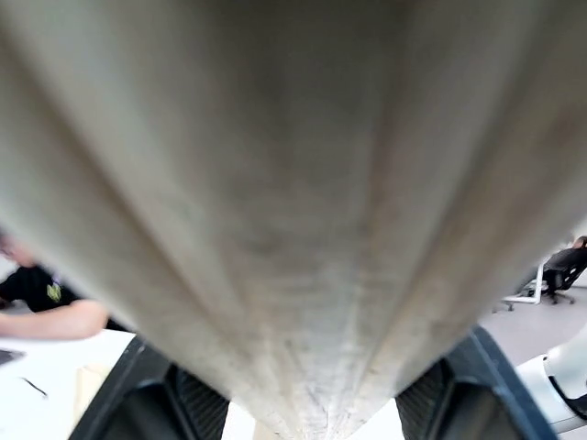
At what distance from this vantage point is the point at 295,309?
50mm

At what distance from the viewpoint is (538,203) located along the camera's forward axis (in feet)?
0.135

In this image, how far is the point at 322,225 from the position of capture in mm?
42

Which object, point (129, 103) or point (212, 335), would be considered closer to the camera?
point (129, 103)

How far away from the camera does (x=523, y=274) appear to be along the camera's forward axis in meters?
0.049

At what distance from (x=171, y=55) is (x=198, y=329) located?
0.047m

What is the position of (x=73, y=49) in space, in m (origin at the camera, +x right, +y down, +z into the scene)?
(-0.031, -0.026, 0.038)

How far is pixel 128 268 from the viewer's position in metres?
0.048

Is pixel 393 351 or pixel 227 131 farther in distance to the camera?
pixel 393 351

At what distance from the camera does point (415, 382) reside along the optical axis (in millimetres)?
63

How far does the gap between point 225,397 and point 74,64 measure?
0.073 m

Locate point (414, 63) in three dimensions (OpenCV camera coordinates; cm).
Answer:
(1.4, -2.3, 3.7)

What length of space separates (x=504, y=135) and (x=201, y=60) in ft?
0.139

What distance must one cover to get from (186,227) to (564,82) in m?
0.056

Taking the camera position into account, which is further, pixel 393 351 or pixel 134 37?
pixel 393 351

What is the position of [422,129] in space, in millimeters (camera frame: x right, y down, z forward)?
(16, -14, 37)

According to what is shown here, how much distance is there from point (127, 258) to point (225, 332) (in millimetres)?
23

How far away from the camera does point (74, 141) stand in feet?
0.125

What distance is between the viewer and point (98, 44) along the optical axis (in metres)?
0.038

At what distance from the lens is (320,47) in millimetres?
36

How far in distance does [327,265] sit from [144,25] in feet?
0.137
